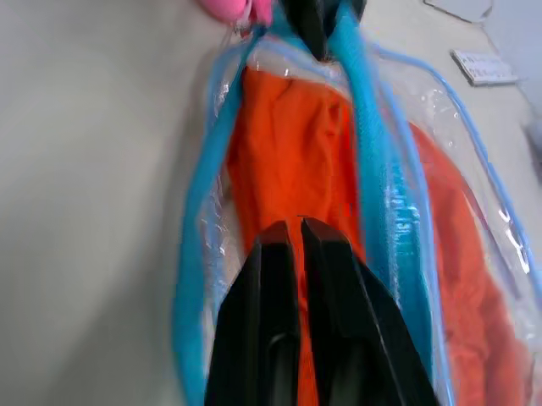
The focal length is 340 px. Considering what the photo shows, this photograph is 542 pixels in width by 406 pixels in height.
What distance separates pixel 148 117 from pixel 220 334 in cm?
13.0

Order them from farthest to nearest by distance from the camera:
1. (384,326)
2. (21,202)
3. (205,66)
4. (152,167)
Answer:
(205,66)
(152,167)
(21,202)
(384,326)

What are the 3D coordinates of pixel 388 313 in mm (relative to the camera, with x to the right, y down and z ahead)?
(23, 22, 64)

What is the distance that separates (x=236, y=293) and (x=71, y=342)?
3.02 inches

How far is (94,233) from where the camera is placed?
12.8 cm

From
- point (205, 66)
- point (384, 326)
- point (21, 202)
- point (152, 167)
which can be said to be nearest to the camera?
point (384, 326)

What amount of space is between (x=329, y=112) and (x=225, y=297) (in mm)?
154

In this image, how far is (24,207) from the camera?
4.71 inches

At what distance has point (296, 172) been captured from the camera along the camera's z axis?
16.7 centimetres

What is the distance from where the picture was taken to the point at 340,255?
2.85 inches

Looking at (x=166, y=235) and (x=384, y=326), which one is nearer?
(x=384, y=326)

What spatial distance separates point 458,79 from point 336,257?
1.561 ft

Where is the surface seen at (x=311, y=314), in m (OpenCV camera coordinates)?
(0.010, 0.025, 0.074)

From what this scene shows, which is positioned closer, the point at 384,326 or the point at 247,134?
the point at 384,326

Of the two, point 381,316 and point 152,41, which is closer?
point 381,316

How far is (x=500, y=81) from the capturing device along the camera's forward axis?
52.8cm

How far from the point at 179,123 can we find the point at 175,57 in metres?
0.047

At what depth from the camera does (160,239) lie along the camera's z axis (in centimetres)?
13.9

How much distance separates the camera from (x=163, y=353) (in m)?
0.121

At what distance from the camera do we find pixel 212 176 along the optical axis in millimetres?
151

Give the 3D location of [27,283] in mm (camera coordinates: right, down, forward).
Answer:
(-80, 27, 110)

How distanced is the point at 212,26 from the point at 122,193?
0.444 ft

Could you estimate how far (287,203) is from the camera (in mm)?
153
